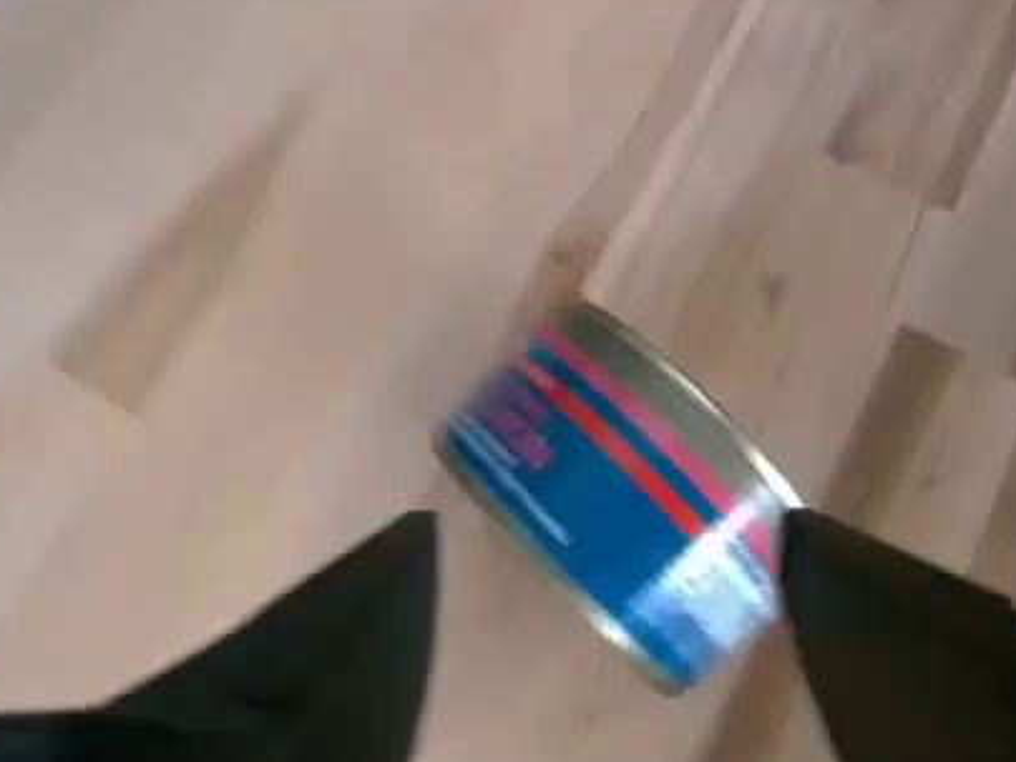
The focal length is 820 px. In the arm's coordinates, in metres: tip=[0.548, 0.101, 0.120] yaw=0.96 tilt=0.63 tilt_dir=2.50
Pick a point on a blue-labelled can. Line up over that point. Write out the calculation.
Blue-labelled can: pixel (592, 448)
Spot straight below the gripper: (596, 562)
Error right in the picture ≈ -0.001 m
Error up in the picture ≈ 0.020 m
Picture right, in the arm's axes = (cos(yaw), sin(yaw)) = (cos(0.96), sin(0.96)) = (0.574, 0.819)
Picture up, in the arm's axes = (-sin(yaw), cos(yaw)) = (-0.819, 0.574)
Move = error right * picture right + error up * picture up = -0.001 * (0.574, 0.819) + 0.020 * (-0.819, 0.574) = (-0.017, 0.011) m
New position = tip + move = (0.548, 0.101) + (-0.017, 0.011) = (0.531, 0.112) m
Distance to move = sqrt((-0.017)^2 + 0.011^2) = 0.02025 m
Lined up before the move (within 0.02 m)? 0.02025 >= 0.02, so no
